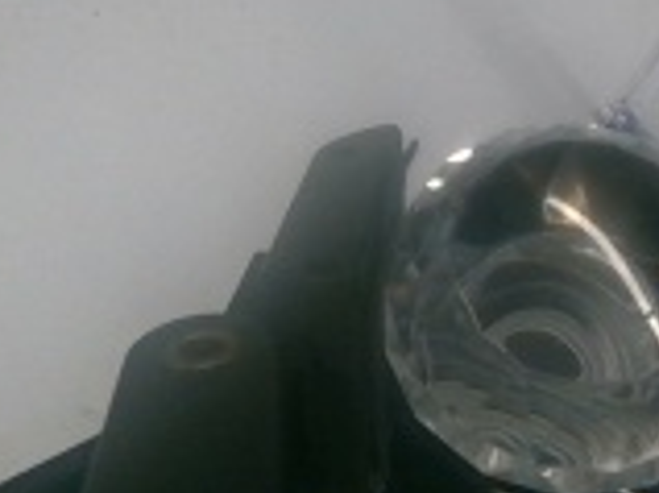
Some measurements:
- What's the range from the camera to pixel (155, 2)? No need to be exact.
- It's about 19 centimeters away.
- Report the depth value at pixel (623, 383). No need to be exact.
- It's about 8 centimeters away.
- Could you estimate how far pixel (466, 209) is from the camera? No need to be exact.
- Pixel (466, 209) sits about 9 centimeters away.
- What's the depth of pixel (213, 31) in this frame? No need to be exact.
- About 19 centimeters.
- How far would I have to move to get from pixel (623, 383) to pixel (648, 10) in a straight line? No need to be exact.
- Looks like 12 centimeters.
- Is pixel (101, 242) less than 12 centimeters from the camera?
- no
